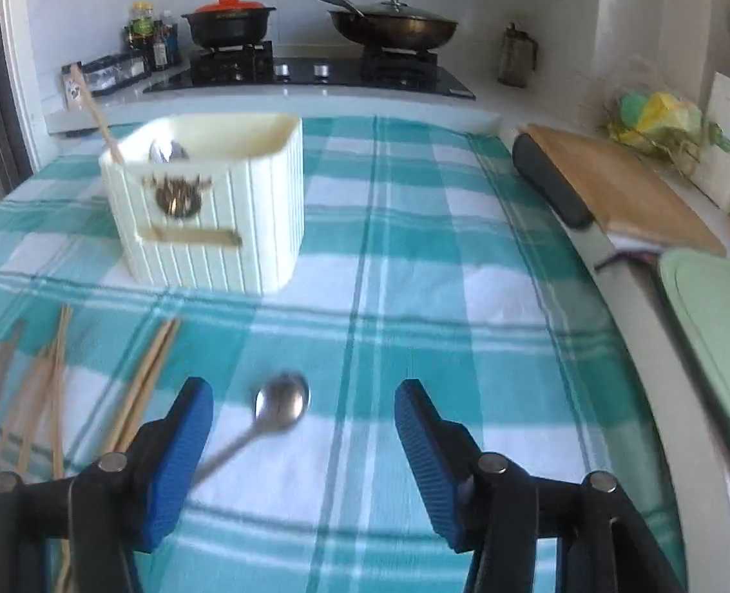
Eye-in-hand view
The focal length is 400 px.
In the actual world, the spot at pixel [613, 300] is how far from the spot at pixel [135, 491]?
The direct distance between the spot at pixel [613, 300] and the spot at pixel [135, 491] works out to 15.4 in.
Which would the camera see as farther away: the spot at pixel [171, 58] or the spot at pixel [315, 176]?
Between the spot at pixel [171, 58] and the spot at pixel [315, 176], the one lying at greater depth is the spot at pixel [171, 58].
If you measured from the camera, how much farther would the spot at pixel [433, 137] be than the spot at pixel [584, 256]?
With the spot at pixel [584, 256] set to zero depth, the spot at pixel [433, 137] sits at 11.0 in.
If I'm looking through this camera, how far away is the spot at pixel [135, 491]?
The camera is separated from the spot at pixel [135, 491] by 2.4 in.
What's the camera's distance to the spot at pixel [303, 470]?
The camera is separated from the spot at pixel [303, 470] by 8.7 in.
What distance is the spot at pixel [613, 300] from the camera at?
The estimated depth of the spot at pixel [613, 300] from the camera is 12.9 in.
